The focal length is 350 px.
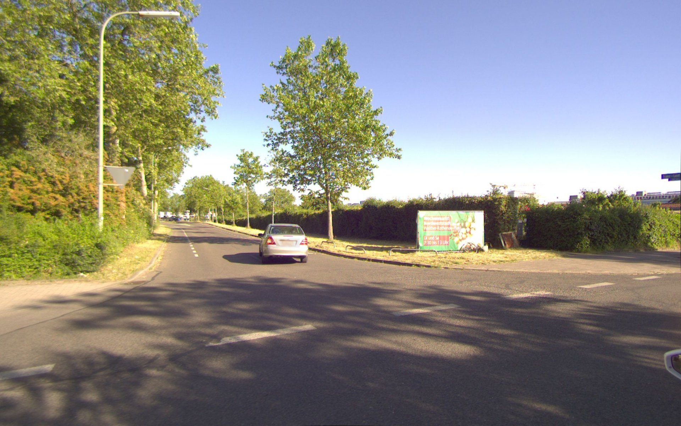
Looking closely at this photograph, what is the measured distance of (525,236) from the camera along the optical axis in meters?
18.9

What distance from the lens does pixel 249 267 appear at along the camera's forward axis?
11297 mm

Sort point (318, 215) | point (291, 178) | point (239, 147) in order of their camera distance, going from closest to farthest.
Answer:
1. point (291, 178)
2. point (318, 215)
3. point (239, 147)

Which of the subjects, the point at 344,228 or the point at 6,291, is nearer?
the point at 6,291

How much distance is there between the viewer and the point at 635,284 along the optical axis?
8.49 metres

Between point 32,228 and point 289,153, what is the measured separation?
14440mm

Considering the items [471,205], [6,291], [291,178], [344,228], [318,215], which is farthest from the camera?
[318,215]

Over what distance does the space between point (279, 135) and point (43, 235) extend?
463 inches

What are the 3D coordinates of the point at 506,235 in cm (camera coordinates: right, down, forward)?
(829, 96, 1771)

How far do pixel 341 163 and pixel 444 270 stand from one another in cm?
1009

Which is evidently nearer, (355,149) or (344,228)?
(355,149)

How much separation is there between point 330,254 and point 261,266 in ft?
15.5

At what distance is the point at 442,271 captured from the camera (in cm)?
1068

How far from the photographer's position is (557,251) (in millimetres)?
14986

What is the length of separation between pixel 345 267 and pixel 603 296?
6.76m

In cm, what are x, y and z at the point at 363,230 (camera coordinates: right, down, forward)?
(173, 128, 3007)

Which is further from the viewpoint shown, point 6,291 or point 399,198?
point 399,198

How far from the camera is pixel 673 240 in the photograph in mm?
20821

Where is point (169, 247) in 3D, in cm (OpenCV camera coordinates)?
(-923, 163, 1861)

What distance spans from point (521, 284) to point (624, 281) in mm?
2874

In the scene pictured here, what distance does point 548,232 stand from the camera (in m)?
17.8

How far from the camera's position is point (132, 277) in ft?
31.2

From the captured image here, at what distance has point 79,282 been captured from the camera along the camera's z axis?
8.60m
